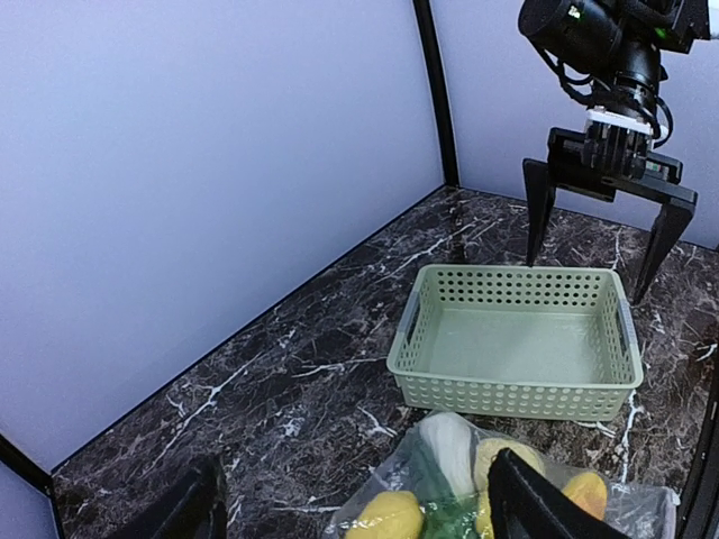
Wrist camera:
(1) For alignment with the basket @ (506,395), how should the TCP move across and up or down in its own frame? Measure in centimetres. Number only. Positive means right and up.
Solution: [17, -20]
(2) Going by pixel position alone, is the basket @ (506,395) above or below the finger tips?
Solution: above
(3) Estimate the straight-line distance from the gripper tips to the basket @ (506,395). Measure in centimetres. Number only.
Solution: 35
